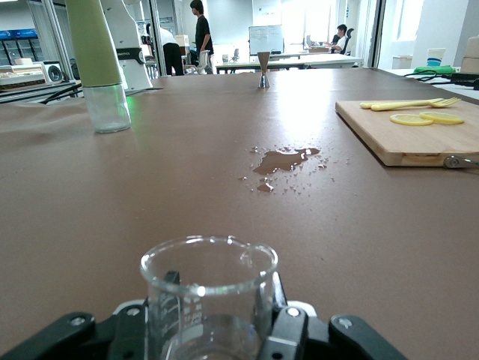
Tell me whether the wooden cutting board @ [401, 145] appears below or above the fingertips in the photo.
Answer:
above
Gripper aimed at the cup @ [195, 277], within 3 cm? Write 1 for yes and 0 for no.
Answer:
1
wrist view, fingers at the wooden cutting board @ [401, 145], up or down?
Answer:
up
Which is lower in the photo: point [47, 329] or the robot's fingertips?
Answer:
point [47, 329]
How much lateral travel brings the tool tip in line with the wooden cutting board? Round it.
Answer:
20 cm to the right
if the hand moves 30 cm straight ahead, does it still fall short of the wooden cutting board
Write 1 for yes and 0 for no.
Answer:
0
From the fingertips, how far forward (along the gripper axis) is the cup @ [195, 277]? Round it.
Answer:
approximately 2 cm
